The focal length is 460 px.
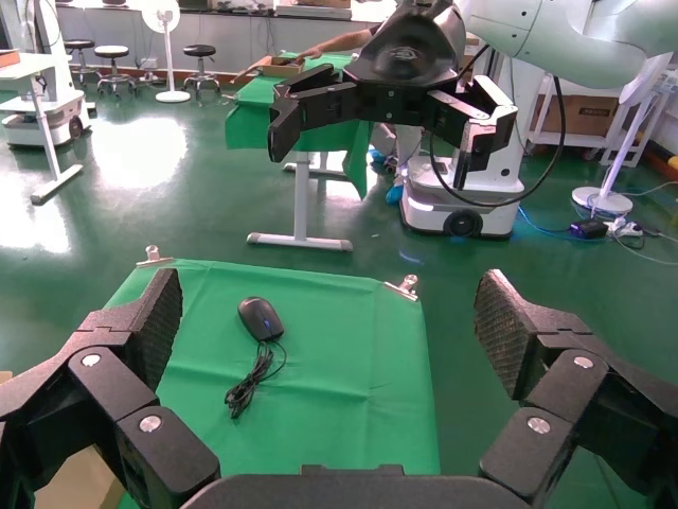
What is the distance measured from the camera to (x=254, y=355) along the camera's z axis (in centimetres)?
75.0

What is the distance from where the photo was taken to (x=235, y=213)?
2632 millimetres

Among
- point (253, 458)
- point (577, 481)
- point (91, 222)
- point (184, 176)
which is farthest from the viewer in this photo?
point (184, 176)

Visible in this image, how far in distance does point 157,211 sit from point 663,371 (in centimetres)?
249.9

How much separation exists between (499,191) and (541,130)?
56.94 inches

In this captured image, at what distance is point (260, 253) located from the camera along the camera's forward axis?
7.567 feet

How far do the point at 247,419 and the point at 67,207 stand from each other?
243.8 cm

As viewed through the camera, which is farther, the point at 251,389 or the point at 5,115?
the point at 5,115

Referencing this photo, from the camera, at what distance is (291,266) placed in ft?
7.330

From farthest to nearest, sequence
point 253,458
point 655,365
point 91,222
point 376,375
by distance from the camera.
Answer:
point 91,222 > point 655,365 > point 376,375 > point 253,458

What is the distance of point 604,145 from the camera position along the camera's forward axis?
347.5 cm

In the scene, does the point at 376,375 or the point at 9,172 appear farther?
the point at 9,172

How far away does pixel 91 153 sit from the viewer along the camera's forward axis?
320.9cm

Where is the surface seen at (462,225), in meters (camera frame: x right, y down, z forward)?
(0.643, -0.153, 2.496)

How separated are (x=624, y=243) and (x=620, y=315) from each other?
0.721 meters

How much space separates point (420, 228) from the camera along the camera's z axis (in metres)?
2.556

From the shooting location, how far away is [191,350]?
74.3 centimetres

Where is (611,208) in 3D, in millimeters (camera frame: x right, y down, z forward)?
(1565, -265, 2788)

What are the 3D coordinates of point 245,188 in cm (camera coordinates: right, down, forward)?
(-60.6, -42.3, 291.8)

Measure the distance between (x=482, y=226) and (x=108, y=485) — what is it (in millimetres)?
2277

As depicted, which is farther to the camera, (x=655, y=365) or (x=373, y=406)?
(x=655, y=365)

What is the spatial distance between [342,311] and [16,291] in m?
1.775

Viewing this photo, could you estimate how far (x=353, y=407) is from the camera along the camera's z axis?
683 millimetres
